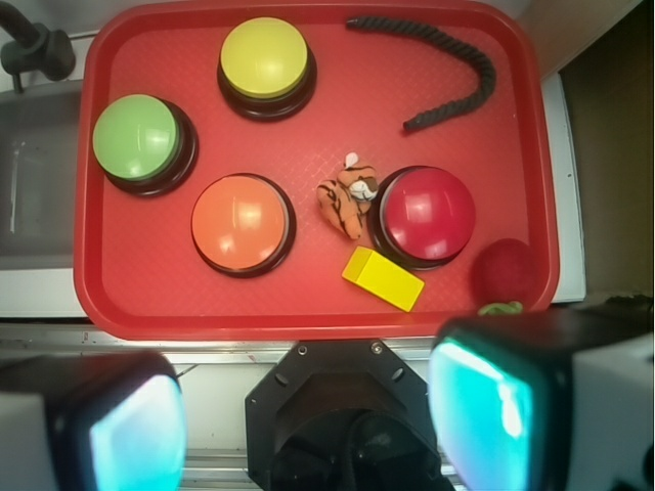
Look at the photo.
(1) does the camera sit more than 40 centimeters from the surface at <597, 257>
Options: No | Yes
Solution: No
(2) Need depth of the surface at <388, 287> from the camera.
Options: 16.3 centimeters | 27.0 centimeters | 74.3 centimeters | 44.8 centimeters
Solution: 27.0 centimeters
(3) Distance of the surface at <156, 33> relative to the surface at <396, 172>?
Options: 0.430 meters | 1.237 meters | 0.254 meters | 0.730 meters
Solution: 0.254 meters
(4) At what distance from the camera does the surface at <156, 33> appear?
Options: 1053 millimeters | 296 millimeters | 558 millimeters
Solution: 296 millimeters
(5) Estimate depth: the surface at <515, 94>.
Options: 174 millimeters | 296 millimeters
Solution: 296 millimeters
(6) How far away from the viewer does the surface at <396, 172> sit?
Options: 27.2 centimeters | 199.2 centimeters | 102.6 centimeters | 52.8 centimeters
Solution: 27.2 centimeters
